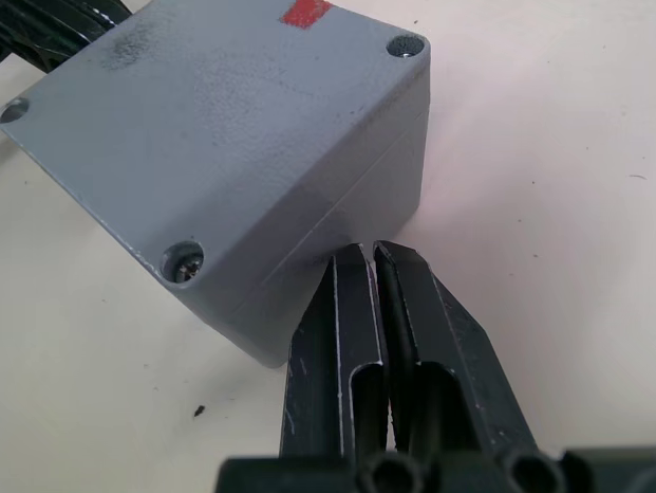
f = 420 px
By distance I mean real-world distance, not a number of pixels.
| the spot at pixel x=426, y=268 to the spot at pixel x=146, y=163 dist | 5.8 centimetres |
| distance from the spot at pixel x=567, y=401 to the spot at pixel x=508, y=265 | 3.5 centimetres |
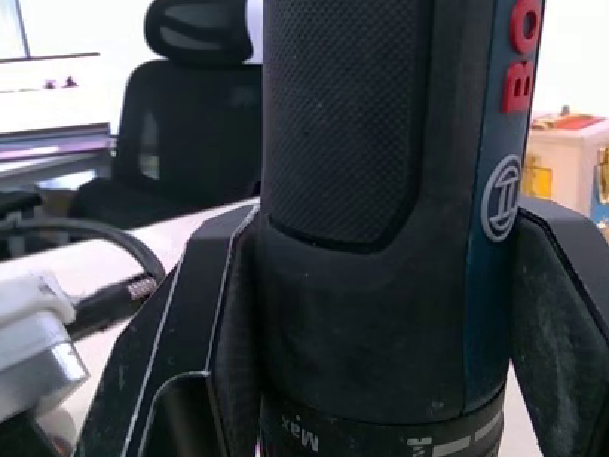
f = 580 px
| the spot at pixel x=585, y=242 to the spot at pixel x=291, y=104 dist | 4.1 centimetres |
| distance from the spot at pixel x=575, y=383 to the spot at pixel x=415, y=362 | 1.9 centimetres |
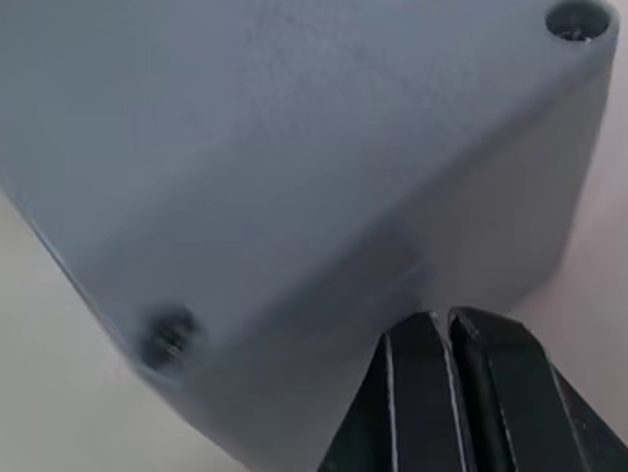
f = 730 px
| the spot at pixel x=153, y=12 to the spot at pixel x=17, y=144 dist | 2.5 centimetres |
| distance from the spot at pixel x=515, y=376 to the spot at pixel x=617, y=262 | 5.6 centimetres |
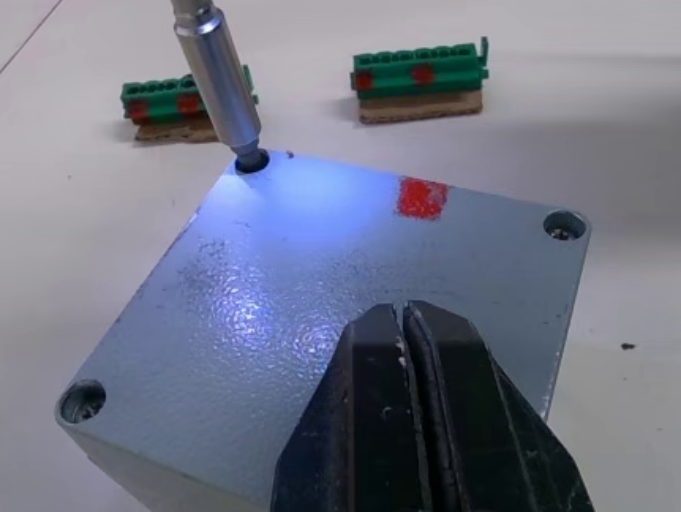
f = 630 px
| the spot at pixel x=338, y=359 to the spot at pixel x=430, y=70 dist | 15.5 centimetres |
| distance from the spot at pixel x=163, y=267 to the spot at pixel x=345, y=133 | 12.0 centimetres |
